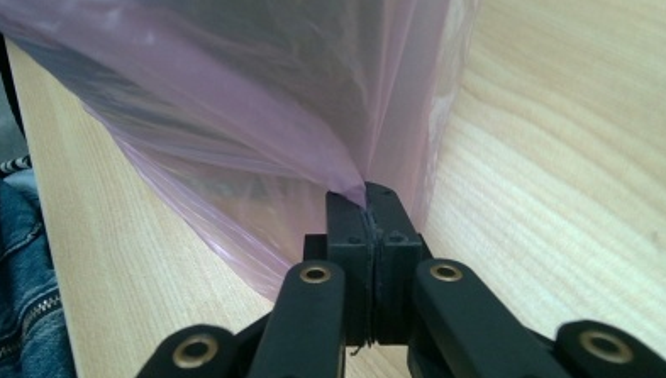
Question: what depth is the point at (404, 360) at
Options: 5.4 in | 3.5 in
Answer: 5.4 in

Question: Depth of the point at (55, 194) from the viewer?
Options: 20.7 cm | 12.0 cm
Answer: 20.7 cm

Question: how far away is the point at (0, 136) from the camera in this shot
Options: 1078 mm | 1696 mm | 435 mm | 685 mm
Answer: 1078 mm

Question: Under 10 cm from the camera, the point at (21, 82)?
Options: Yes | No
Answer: No

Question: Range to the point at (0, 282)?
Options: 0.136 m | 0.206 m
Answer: 0.206 m

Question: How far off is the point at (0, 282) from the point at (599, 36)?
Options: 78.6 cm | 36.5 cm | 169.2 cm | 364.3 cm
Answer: 36.5 cm

